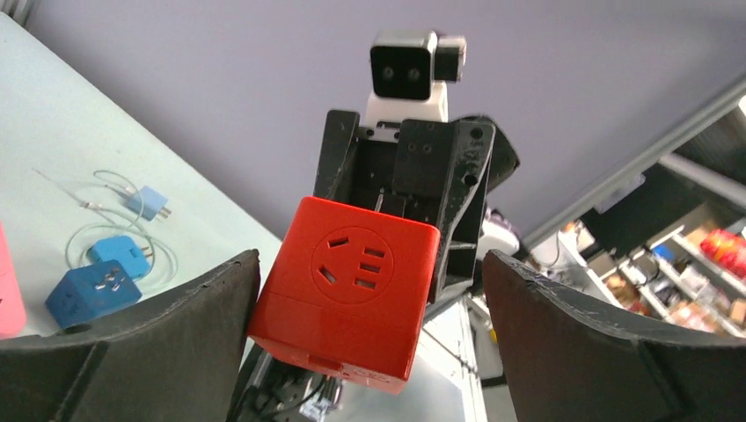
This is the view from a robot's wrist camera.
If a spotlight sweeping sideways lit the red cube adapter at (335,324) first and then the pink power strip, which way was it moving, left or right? Left
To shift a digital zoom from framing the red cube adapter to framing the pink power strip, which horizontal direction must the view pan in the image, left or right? Left
